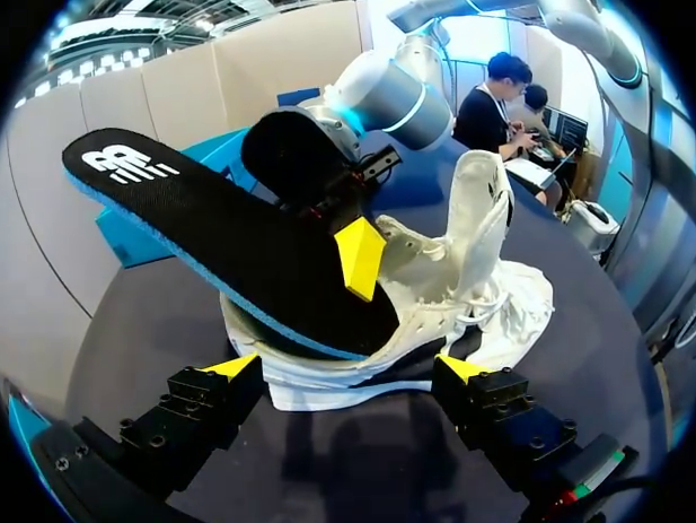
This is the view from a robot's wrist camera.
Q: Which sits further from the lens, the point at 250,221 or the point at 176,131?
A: point at 176,131
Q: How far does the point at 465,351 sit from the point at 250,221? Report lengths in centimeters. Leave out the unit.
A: 15.3
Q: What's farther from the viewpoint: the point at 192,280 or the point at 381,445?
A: point at 192,280
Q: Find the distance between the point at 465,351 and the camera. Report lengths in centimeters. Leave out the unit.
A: 14.2
